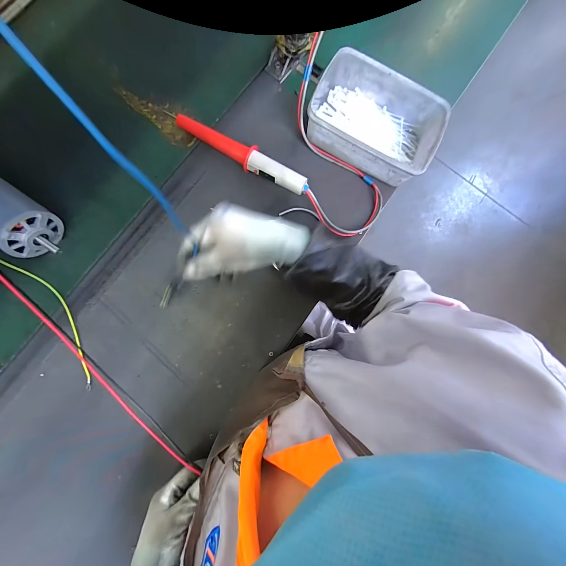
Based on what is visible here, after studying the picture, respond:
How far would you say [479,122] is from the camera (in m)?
1.42

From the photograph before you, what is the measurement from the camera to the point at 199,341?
41.3cm

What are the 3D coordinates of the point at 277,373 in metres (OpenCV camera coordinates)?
(-0.006, 0.095, 0.252)

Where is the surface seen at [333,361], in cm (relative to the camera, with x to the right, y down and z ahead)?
(5.0, 7.8, 23.8)

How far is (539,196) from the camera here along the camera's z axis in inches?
49.91

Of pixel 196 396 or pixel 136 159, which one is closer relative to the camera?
pixel 196 396

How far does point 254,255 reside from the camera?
0.26m

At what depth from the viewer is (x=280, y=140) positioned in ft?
1.50

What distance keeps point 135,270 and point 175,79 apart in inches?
14.40

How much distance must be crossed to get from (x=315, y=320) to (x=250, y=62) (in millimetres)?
517

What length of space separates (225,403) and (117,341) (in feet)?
0.67

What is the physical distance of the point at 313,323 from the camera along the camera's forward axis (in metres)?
0.52

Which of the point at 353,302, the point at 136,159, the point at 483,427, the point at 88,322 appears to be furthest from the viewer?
the point at 136,159

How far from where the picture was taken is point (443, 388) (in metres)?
0.16

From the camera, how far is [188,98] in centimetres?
45.0

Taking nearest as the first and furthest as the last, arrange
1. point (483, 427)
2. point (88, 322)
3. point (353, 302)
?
point (483, 427)
point (353, 302)
point (88, 322)

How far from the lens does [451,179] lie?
1.23 meters

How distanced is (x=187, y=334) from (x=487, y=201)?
5.391 feet

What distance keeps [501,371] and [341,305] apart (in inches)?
7.82

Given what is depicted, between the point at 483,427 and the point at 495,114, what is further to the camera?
the point at 495,114

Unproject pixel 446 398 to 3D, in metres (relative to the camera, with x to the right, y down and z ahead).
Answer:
(0.107, 0.075, 0.156)

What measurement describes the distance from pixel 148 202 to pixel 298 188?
259 mm

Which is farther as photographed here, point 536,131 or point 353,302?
point 536,131
